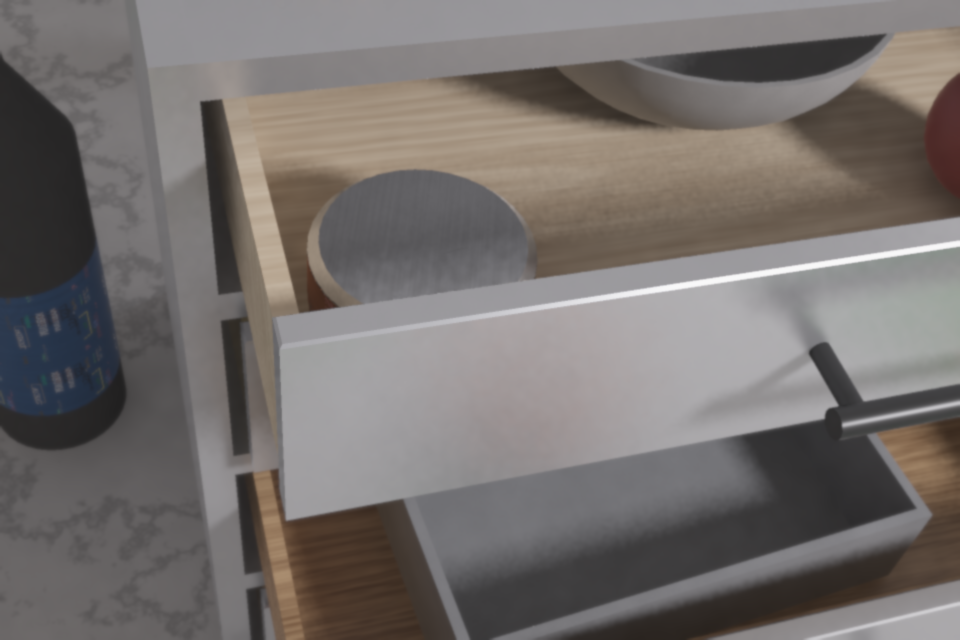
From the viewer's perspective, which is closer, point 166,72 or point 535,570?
point 166,72

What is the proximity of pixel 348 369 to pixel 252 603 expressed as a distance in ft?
1.425

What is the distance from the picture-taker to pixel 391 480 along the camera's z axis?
1.312 feet

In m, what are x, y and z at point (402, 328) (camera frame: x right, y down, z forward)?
(-0.022, 0.002, 0.341)

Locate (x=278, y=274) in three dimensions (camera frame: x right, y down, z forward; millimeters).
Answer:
(-62, -14, 372)

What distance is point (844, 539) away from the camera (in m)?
0.603

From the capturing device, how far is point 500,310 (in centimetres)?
34.9

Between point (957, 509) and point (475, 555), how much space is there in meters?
0.286

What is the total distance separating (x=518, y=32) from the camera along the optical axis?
409 mm

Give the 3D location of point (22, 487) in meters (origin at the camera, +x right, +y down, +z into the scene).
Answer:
(-0.301, 0.110, 0.792)

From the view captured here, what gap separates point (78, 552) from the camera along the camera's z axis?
766 millimetres

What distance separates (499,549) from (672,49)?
314mm

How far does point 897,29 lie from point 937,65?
16.6 cm

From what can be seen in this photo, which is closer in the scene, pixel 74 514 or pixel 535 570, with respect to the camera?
pixel 535 570

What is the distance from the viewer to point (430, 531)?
25.64 inches

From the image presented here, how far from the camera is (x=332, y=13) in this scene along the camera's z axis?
1.331 ft

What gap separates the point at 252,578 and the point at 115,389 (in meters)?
0.239

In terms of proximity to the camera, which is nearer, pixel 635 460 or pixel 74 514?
pixel 635 460

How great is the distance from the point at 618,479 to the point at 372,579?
0.152m

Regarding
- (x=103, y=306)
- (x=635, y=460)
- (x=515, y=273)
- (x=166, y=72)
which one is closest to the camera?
(x=166, y=72)

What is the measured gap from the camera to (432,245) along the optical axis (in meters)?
0.440

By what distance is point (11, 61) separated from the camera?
1.070m

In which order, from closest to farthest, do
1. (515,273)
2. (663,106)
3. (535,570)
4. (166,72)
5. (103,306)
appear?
1. (166,72)
2. (515,273)
3. (663,106)
4. (535,570)
5. (103,306)
